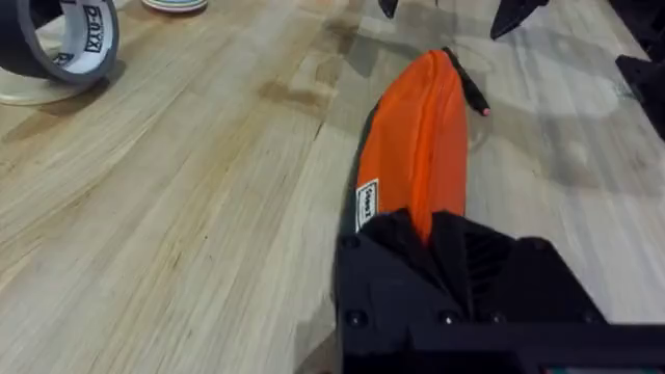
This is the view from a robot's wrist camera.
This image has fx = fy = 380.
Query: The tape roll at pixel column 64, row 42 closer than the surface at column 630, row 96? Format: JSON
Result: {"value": true}
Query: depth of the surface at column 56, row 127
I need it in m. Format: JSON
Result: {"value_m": 0.309}
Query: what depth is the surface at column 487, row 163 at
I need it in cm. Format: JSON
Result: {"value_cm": 36.3}
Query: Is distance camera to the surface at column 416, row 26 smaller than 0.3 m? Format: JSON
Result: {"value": false}
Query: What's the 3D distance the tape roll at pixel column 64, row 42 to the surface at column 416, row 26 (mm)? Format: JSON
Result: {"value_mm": 425}
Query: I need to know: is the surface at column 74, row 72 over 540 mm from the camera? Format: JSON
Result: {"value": false}
